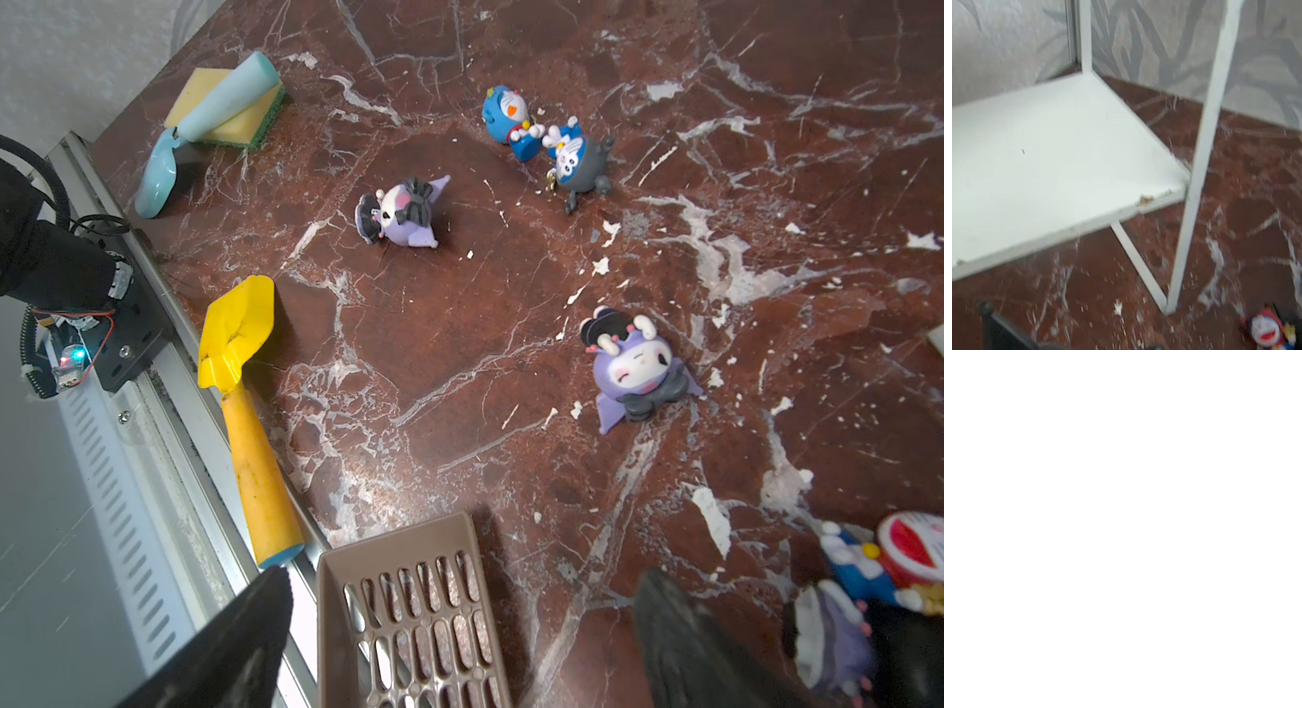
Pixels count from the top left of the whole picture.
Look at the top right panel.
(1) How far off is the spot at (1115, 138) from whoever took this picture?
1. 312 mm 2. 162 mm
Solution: 1. 312 mm
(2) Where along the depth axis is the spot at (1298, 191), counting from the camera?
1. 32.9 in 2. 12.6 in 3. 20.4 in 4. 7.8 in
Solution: 3. 20.4 in
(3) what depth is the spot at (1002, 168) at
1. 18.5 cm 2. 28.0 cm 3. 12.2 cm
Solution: 2. 28.0 cm
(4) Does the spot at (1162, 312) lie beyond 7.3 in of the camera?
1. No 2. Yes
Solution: 2. Yes
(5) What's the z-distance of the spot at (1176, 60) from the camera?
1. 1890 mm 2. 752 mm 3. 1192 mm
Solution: 2. 752 mm
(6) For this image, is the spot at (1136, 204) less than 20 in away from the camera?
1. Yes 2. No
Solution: 1. Yes
